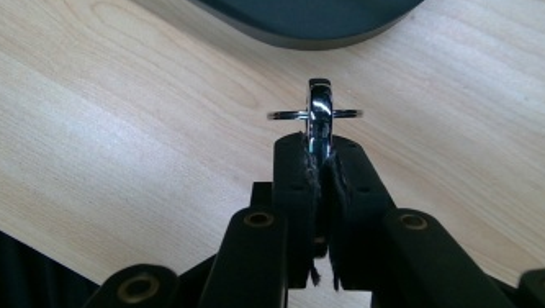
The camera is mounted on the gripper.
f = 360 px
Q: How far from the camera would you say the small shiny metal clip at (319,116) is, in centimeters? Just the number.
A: 8.1
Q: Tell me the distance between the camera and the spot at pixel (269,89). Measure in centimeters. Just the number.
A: 19.1
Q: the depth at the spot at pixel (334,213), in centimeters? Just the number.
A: 8.4
